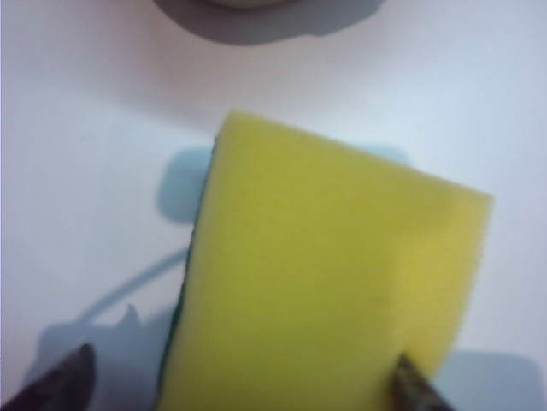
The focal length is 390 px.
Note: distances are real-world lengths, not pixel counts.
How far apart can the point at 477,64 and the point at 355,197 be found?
2.82 inches

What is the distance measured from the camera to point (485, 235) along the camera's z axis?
0.405 feet

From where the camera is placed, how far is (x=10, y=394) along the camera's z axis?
5.10 inches

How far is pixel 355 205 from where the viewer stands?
0.10 meters

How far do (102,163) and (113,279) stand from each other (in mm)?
40

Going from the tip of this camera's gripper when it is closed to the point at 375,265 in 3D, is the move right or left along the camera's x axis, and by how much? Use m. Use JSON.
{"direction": "right", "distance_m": 0.033}

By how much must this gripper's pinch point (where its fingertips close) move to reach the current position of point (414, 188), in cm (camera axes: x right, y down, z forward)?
(4.4, -4.1, 0.5)

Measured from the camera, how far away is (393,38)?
0.432 feet

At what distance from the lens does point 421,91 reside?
0.13 m

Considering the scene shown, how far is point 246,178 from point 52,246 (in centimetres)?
8.2

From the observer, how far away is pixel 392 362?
96 mm

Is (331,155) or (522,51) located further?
(522,51)

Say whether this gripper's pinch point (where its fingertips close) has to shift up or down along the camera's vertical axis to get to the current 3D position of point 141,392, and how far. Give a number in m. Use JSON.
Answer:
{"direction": "down", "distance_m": 0.024}

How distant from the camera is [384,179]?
0.322 ft

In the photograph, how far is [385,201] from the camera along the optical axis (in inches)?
3.82

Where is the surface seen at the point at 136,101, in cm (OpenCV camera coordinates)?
(-5.0, -3.6, 13.7)

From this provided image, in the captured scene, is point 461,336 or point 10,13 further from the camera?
point 10,13

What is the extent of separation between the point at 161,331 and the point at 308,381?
0.06 metres

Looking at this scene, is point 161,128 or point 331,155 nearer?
point 331,155

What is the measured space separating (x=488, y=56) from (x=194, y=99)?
9.9cm

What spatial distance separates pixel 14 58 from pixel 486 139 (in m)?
0.17

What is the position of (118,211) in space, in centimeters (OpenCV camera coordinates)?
(-5.5, 0.3, 13.3)

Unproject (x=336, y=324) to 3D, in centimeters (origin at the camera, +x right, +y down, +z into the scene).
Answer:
(1.4, 2.9, 9.3)

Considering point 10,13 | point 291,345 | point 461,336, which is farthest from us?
point 10,13

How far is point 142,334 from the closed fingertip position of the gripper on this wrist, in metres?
0.05

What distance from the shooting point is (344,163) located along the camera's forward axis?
0.10m

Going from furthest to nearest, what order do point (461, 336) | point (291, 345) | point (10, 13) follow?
point (10, 13)
point (461, 336)
point (291, 345)
